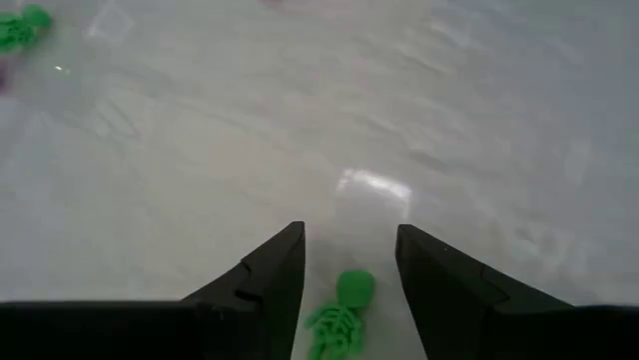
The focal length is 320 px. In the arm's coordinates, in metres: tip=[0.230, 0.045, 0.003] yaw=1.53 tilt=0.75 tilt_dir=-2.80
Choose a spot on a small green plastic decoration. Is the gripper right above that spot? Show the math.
Small green plastic decoration: at (333, 321)
Going straight down, the gripper lands at: (354, 236)
Gap right in the picture ≈ -0.008 m
Gap up in the picture ≈ -0.027 m
Picture right, in the arm's axes = (cos(yaw), sin(yaw)) = (cos(1.53), sin(1.53)) = (0.041, 0.999)
Picture up, in the arm's axes = (-sin(yaw), cos(yaw)) = (-0.999, 0.041)
Move = gap right · picture right + gap up · picture up = -0.008 · (0.041, 0.999) + (-0.027) · (-0.999, 0.041) = (0.027, -0.009) m
Target = tip + move = (0.230, 0.045) + (0.027, -0.009) = (0.257, 0.036) m
Distance to move = √(0.027² + (-0.009)²) = 0.028 m
Lined up (within 0.02 m)? 0.028 ≥ 0.02, so no
